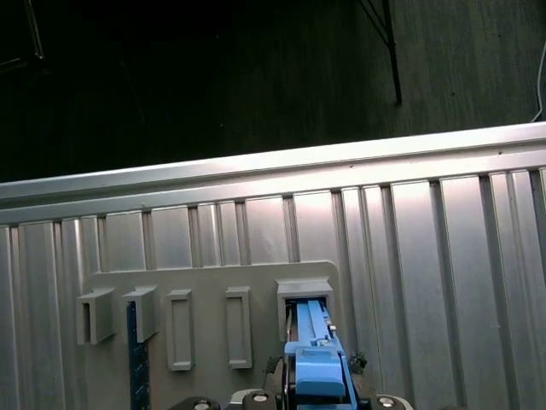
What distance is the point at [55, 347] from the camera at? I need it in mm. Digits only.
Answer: 276
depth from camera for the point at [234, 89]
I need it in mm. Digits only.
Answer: 1040
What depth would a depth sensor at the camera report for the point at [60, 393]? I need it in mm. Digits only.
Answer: 275
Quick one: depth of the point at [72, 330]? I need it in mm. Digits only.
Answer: 275
